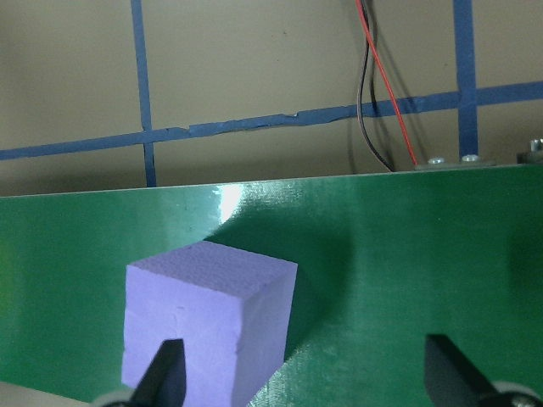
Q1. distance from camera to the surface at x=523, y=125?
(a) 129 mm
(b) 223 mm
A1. b

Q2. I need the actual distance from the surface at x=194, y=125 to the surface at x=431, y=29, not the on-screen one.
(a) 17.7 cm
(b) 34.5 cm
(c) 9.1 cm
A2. a

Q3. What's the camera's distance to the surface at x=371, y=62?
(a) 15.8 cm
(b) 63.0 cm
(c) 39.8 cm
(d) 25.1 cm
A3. d

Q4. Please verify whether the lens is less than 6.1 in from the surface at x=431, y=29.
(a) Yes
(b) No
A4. b

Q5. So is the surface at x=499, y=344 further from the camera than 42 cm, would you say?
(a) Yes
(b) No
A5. b

